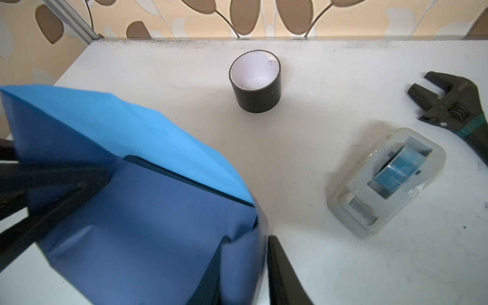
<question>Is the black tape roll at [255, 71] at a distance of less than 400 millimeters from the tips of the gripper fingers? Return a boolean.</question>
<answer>True</answer>
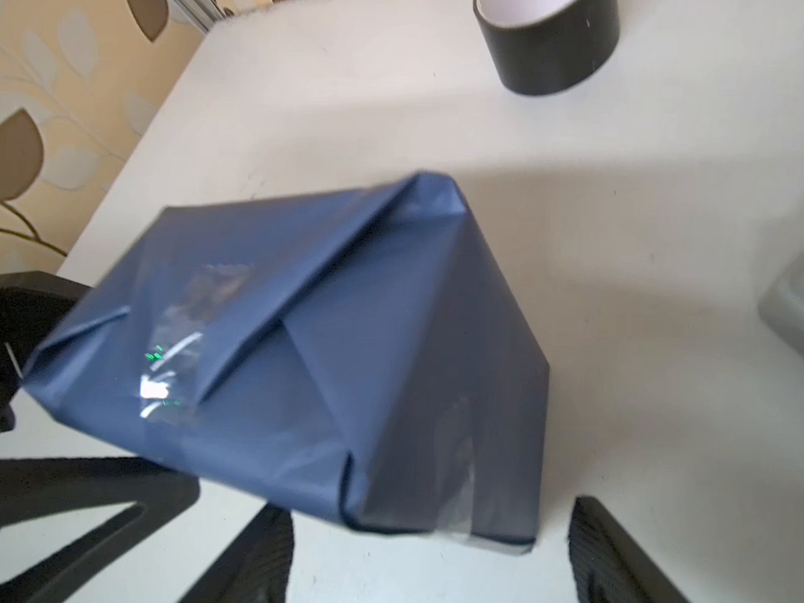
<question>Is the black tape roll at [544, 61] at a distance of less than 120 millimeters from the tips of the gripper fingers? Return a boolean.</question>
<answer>False</answer>
